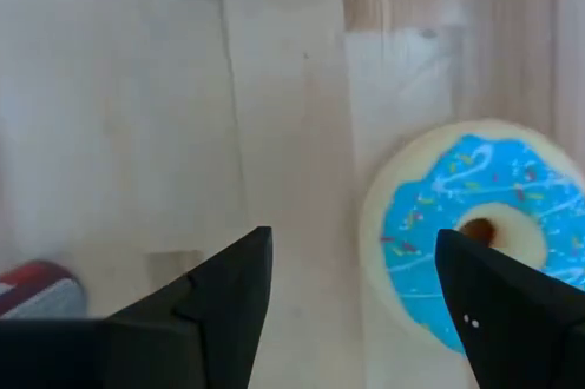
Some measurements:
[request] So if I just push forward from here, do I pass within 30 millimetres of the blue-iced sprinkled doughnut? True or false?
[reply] false
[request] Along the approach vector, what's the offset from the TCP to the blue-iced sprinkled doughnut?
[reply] 16 millimetres
